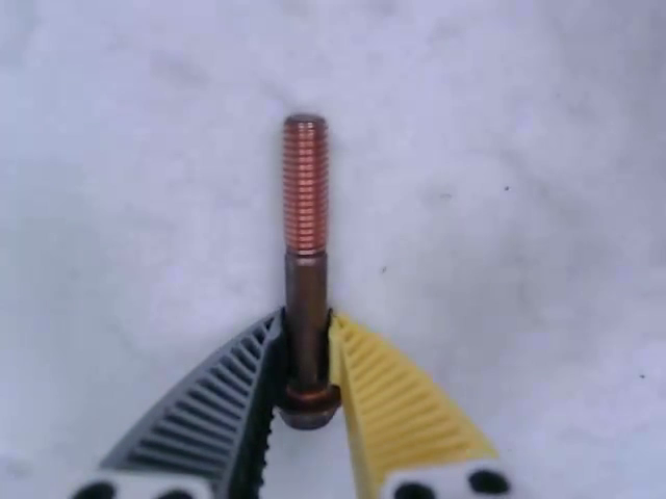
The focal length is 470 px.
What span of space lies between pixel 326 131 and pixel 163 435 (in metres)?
0.07

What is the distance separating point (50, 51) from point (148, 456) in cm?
7.7

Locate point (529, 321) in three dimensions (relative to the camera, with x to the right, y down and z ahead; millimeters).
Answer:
(53, 19, 129)

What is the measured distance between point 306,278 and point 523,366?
0.234 ft

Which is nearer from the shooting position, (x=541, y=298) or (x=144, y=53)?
(x=144, y=53)

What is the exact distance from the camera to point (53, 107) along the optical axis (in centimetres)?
9.4

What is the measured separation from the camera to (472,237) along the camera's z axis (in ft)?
0.37

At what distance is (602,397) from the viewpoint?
0.14m

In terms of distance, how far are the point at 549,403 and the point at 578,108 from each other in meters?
0.09

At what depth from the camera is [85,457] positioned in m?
0.13

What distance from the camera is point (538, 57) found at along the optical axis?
9.7 cm

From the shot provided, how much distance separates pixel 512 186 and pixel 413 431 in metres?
0.06

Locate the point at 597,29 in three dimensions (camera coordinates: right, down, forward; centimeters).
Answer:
(5.3, -4.5, 9.5)

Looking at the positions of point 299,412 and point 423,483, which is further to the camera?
point 299,412

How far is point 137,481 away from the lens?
7.4cm

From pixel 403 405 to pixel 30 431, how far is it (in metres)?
0.10

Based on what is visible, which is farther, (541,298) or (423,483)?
(541,298)

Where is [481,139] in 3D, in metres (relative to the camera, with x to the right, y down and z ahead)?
(0.032, -0.025, 0.103)

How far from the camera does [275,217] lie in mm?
107

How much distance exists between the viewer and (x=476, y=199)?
4.31 inches

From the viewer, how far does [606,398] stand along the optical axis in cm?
14.6
